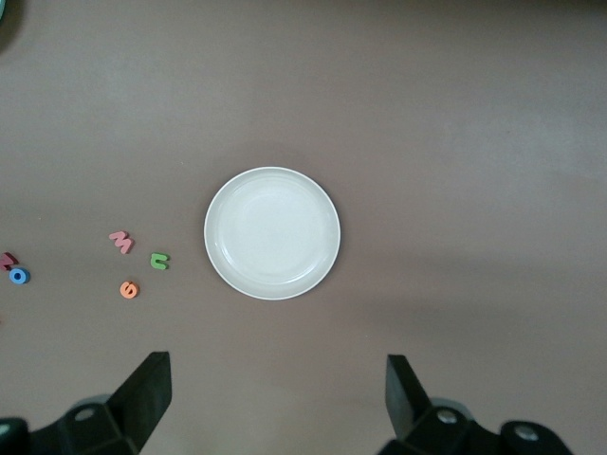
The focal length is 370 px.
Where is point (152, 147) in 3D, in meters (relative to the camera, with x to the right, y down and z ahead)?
(-0.227, -0.121, 0.540)

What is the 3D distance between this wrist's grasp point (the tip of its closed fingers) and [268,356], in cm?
46.2

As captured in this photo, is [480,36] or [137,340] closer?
[480,36]

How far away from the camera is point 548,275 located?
0.57 m

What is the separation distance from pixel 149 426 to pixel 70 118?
0.55 m

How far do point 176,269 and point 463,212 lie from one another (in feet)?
1.48

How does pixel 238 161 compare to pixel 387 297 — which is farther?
pixel 387 297

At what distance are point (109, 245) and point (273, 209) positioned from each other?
0.864ft

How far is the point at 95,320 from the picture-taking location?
1.935 ft

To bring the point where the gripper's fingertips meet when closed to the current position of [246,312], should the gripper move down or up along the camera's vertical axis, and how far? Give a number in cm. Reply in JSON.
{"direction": "down", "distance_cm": 7.3}

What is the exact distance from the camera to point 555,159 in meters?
0.54

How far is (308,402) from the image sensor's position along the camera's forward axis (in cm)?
61.2

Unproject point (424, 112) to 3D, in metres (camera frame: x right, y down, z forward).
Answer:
(0.171, -0.169, 0.529)

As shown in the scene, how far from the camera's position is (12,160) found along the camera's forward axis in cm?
54.5

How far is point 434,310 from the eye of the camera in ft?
1.91

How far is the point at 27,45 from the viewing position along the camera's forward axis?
51.8 centimetres

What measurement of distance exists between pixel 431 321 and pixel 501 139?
0.974 feet

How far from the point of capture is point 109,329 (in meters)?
0.59

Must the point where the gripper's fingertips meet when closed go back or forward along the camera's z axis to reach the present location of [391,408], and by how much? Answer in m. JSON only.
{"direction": "back", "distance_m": 0.025}

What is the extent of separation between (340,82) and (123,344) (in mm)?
533

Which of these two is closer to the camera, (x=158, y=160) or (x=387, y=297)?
(x=158, y=160)

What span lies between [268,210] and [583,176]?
474 millimetres

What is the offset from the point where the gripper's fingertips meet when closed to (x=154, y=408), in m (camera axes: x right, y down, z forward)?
(-0.045, 0.006, -0.029)

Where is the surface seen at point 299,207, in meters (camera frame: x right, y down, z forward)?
(-0.010, -0.033, 0.548)

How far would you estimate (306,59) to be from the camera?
51.7 cm
